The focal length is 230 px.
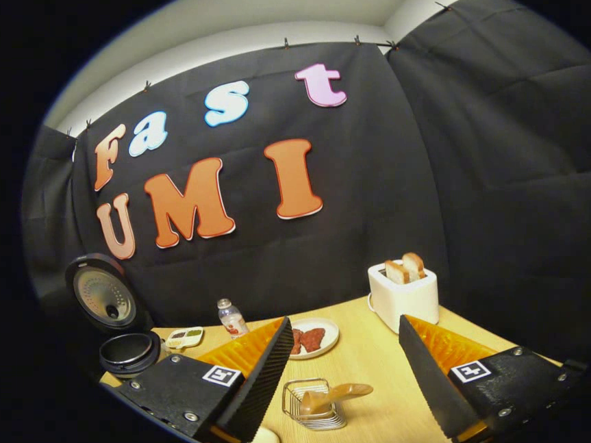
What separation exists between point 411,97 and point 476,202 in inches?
23.07

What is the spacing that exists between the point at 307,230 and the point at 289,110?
0.505 m

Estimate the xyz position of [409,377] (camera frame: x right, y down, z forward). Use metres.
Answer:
(0.187, 0.336, 0.270)

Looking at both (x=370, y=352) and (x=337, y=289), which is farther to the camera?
(x=337, y=289)

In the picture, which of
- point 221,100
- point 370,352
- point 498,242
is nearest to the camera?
point 370,352

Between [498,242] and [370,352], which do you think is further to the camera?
[498,242]

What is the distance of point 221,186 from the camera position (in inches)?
28.74

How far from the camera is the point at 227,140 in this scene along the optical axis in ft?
2.382

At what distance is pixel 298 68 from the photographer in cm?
71.8

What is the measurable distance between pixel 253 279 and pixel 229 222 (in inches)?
9.41

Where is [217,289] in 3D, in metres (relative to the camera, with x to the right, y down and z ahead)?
(-0.304, 0.283, 0.759)

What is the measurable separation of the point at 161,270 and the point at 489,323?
1.325m

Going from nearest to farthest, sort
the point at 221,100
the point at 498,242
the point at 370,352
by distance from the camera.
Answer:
the point at 370,352
the point at 498,242
the point at 221,100

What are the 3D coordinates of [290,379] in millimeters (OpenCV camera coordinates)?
(-38, 387, 365)

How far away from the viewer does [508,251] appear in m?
0.454

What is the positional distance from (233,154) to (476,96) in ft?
2.892

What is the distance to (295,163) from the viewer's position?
73.5cm

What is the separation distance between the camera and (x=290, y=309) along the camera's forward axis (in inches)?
30.01

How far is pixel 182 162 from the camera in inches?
28.56

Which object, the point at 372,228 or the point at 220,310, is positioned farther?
the point at 372,228

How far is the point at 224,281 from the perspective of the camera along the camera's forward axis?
756 mm

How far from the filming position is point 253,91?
0.718 metres

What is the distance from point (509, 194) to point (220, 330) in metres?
1.112
